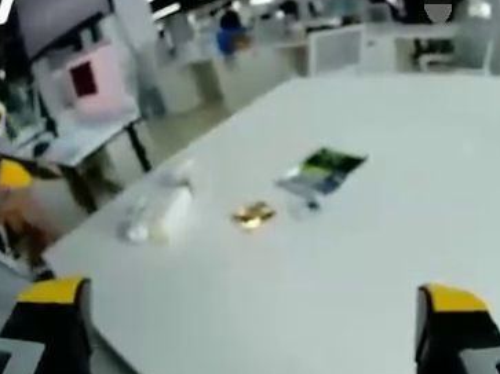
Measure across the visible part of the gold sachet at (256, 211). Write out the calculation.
Physical size ≈ 6.2 cm
Edge pixels: (239, 224), (268, 204)
Size in the image = √((268 − 239)² + (224 − 204)²) = 35 px
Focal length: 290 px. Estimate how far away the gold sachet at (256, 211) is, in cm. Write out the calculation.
Depth = focal length × physical size ÷ size in the image = 290 × 6.2 ÷ 35 = 51.4 cm
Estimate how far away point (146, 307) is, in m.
0.345
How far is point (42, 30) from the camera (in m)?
0.736
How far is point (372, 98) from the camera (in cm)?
83.7
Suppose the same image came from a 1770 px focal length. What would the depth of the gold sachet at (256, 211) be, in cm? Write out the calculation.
Depth = focal length × physical size ÷ size in the image = 1770 × 6.2 ÷ 35 = 313.5 cm
